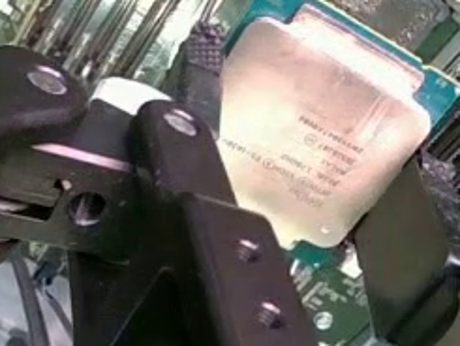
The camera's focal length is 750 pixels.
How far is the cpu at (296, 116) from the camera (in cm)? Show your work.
Actual size ≈ 4.1 cm
Edges: (222, 69), (393, 177)
Size in the image = sqrt((393 - 222)^2 + (177 - 69)^2) = 202 px
Distance = focal length * actual size / size in the image = 750 * 4.1 / 202 = 15.2 cm
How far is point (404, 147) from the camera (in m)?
0.148
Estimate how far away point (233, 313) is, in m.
0.074
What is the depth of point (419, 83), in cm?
14.6
